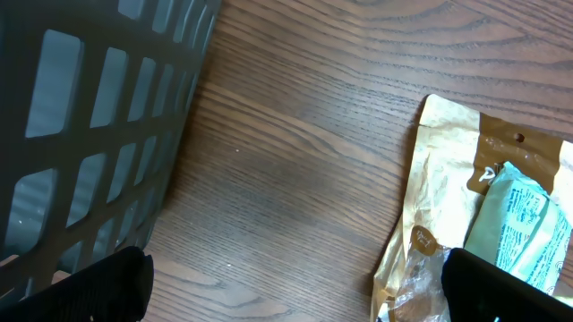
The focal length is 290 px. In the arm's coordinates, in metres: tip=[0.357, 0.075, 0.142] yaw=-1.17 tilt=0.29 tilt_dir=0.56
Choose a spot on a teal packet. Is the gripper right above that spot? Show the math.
Teal packet: pixel (520, 233)
Going straight down, the gripper lands at: (294, 172)
Error right in the picture ≈ 0.154 m
Error up in the picture ≈ -0.027 m
Picture right, in the arm's axes = (cos(yaw), sin(yaw)) = (cos(-1.17), sin(-1.17)) = (0.390, -0.921)
Picture up, in the arm's axes = (-sin(yaw), cos(yaw)) = (0.921, 0.390)
Move = error right × picture right + error up × picture up = 0.154 × (0.390, -0.921) + (-0.027) × (0.921, 0.390) = (0.035, -0.152) m
Target = tip + move = (0.357, 0.075) + (0.035, -0.152) = (0.392, -0.077) m
Distance to move = √(0.035² + (-0.152)²) = 0.156 m
Lined up (within 0.02 m)? 0.156 ≥ 0.02, so no
